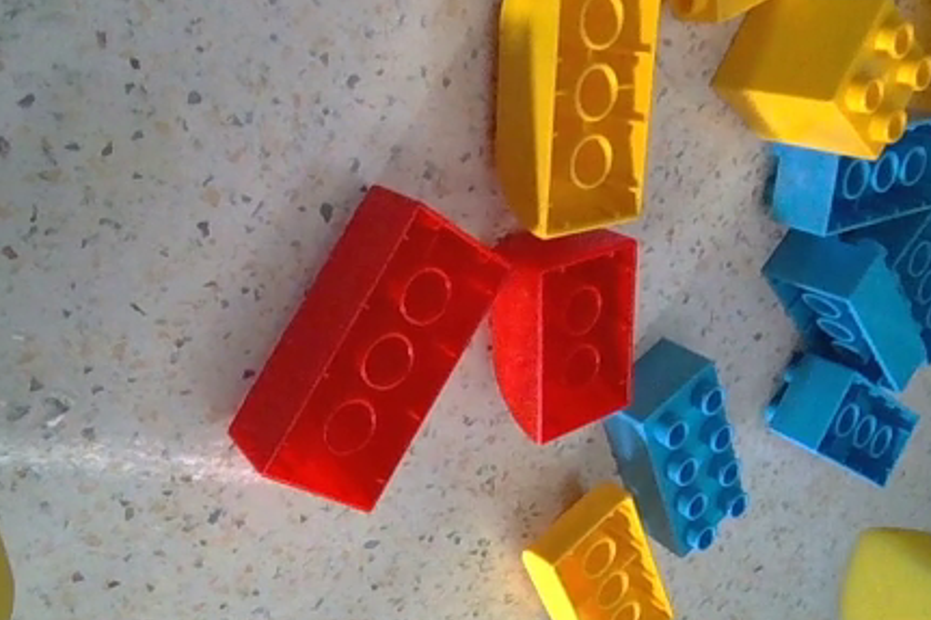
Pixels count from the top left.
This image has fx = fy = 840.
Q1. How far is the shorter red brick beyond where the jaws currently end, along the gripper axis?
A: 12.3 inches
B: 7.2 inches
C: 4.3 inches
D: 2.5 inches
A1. C

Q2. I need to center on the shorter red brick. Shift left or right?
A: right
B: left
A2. A

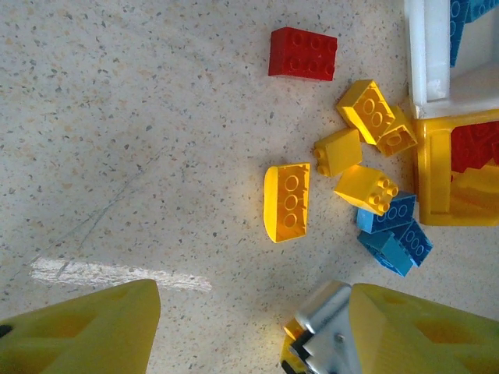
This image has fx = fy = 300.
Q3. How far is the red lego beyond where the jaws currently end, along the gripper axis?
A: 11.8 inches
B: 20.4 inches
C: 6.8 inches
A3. C

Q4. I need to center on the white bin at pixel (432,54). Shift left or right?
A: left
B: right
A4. B

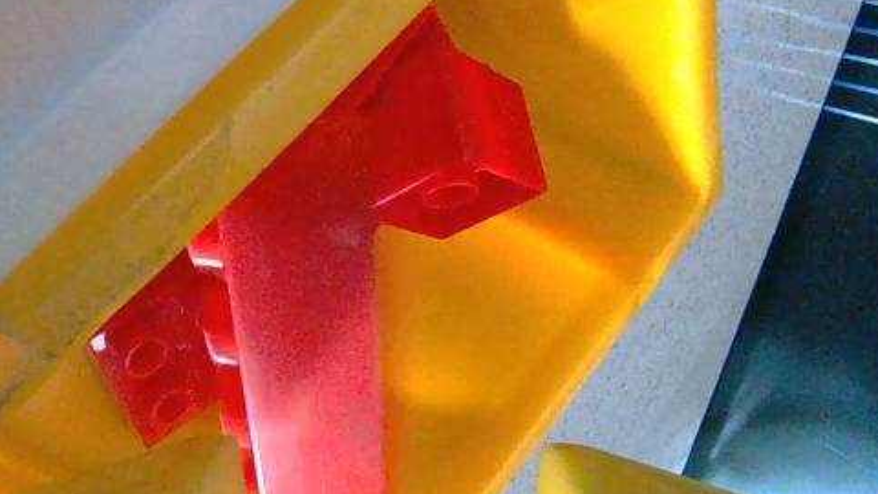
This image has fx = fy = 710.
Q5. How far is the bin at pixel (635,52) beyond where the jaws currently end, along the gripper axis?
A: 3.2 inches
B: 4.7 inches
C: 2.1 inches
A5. A

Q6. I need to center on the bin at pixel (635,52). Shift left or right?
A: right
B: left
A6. A

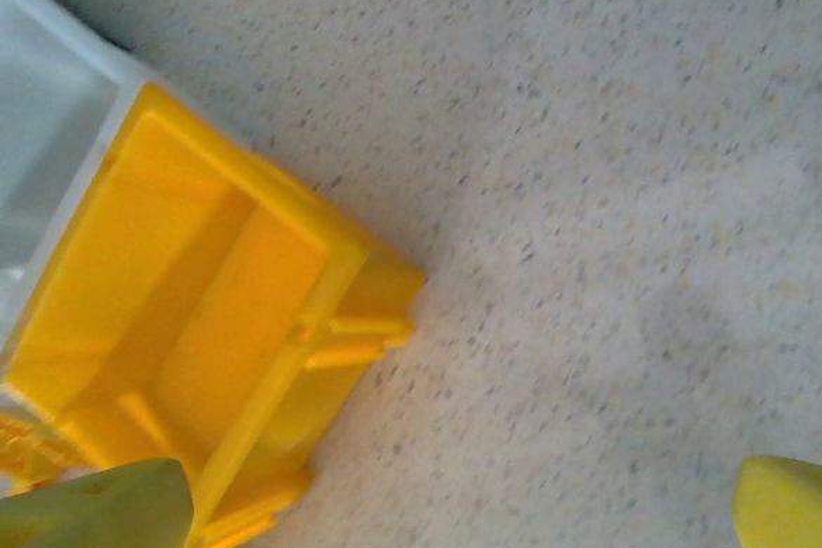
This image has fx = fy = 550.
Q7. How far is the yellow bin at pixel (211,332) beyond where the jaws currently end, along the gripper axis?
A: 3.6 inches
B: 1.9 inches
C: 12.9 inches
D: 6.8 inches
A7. D

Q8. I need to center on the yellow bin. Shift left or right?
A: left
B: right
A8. A

